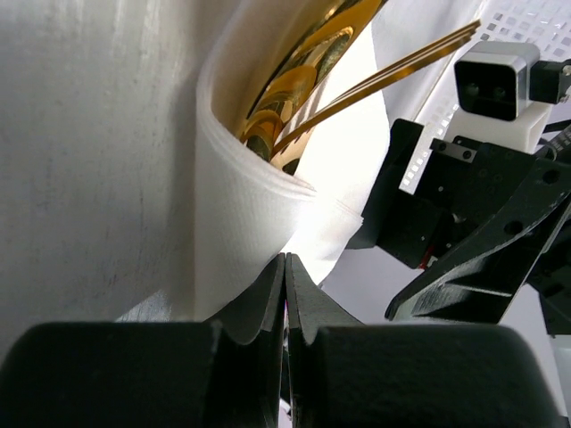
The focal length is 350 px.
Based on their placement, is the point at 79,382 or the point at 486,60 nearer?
the point at 79,382

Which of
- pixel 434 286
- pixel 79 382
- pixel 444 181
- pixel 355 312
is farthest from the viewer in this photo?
pixel 355 312

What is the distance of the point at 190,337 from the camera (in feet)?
0.108

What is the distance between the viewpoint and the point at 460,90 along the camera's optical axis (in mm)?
244

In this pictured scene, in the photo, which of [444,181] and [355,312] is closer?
[444,181]

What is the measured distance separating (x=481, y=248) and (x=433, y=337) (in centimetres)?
18.3

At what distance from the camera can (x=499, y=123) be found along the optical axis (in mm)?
236

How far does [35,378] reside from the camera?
0.030m

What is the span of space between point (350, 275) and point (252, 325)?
0.748 m

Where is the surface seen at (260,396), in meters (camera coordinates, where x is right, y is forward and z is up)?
(-0.005, 0.061, -0.031)

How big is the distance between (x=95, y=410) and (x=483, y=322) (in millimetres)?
227

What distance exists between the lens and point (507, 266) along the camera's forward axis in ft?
0.672

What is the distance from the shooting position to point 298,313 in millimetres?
83

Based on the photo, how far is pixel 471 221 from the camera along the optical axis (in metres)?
0.240

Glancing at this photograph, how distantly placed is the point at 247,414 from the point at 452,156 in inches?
9.77

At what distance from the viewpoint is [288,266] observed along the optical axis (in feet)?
0.409

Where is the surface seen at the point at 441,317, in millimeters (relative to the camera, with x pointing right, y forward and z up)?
(88, 200, -56)
